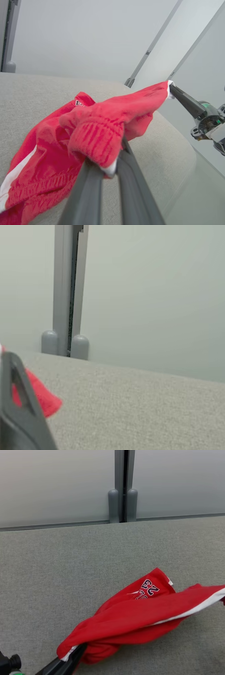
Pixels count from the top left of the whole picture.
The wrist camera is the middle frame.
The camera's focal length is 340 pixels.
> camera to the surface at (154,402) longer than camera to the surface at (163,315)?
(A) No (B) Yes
A
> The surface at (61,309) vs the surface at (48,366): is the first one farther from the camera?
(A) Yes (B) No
A
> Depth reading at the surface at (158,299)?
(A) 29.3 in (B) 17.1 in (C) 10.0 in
A
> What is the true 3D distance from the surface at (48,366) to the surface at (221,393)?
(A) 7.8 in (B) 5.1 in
A
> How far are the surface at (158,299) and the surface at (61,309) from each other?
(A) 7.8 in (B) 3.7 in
A
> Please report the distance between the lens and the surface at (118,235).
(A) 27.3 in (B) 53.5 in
A
